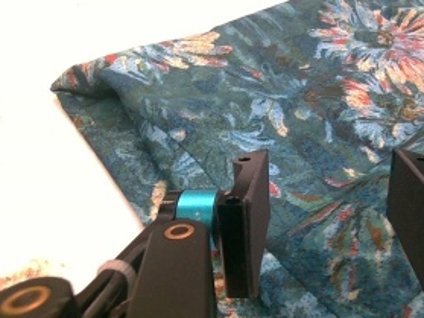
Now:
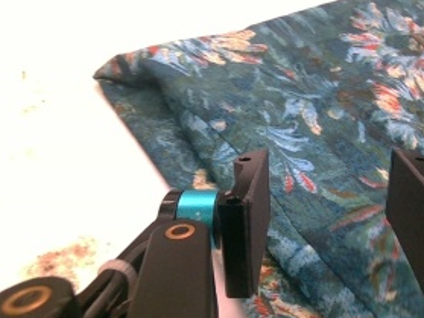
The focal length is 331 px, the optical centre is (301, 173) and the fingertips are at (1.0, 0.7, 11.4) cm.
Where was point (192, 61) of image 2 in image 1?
[152, 68]
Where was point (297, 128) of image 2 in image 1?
[263, 130]
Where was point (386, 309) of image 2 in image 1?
[349, 309]
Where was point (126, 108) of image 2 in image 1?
[85, 121]
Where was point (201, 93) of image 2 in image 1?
[159, 102]
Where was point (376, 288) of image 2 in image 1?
[338, 288]
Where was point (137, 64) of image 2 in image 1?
[93, 75]
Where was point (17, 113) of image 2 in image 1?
out of view
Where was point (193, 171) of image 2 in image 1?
[152, 183]
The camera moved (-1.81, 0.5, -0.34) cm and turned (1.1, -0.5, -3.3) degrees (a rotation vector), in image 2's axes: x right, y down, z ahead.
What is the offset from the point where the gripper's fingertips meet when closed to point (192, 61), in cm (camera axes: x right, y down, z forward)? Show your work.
Same point in image 1: (152, 68)
Lens distortion: small
Corrected for the turn = (152, 68) rotated by (-1.1, 0.5, 3.3) degrees = (162, 67)
Disparity in x = 162 - 192 = -30 px
Pixels from centre = 162 - 301 = -139 px
Depth = (focal length * move right - pixels from centre * move ahead) / disparity = (331 * (-1.81) - (-139) * (-0.34)) / (-30) = (-599.11 - 47.26) / (-30) = -646.37 / (-30) = 21.5 cm
Right of the camera = (x - centre x) * depth / focal length = (192 - 301) * 21.5 / 331 = -7.1 cm
Down from the camera = (y - centre y) * depth / focal length = (61 - 173) * 21.5 / 331 = -7.3 cm
From the fingertips = (right, down, depth) - fingertips = (-7.1, -7.3, 21.5) - (1.0, 0.7, 11.4) = (-8.1, -8.0, 10.1) cm
Would the fingertips close on that exact spot? no
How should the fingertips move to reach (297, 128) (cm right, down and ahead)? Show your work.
Same point in image 1: (263, 130)
Lens distortion: small
Corrected for the turn = (263, 130) rotated by (-1.1, 0.5, 3.3) degrees = (268, 134)
Disparity in x = 268 - 297 = -29 px
Pixels from centre = 268 - 301 = -33 px
Depth = (focal length * move right - pixels from centre * move ahead) / disparity = (331 * (-1.81) - (-33) * (-0.34)) / (-29) = (-599.11 - 11.22) / (-29) = -610.33 / (-29) = 21.0 cm
Right of the camera = (x - centre x) * depth / focal length = (297 - 301) * 21.0 / 331 = -0.3 cm
Down from the camera = (y - centre y) * depth / focal length = (128 - 173) * 21.0 / 331 = -2.9 cm
From the fingertips = (right, down, depth) - fingertips = (-0.3, -2.9, 21.0) - (1.0, 0.7, 11.4) = (-1.3, -3.6, 9.6) cm
Would the fingertips close on that exact spot? no
